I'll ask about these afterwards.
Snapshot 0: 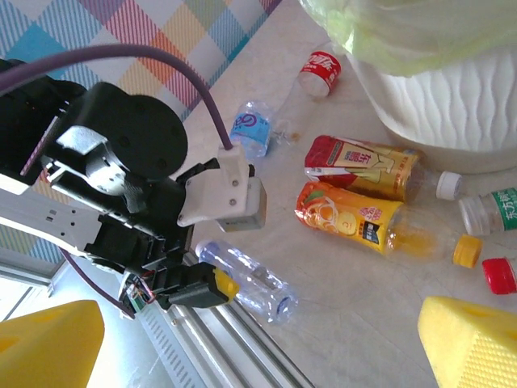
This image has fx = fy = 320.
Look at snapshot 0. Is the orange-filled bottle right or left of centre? right
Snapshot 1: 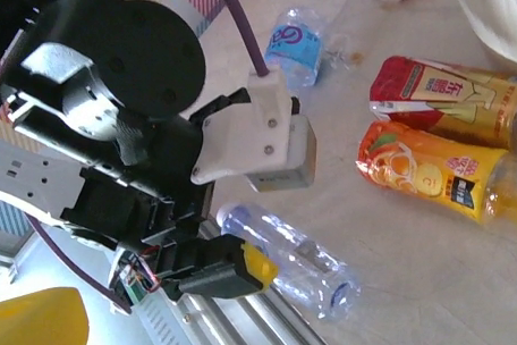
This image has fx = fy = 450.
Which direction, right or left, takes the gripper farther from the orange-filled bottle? left
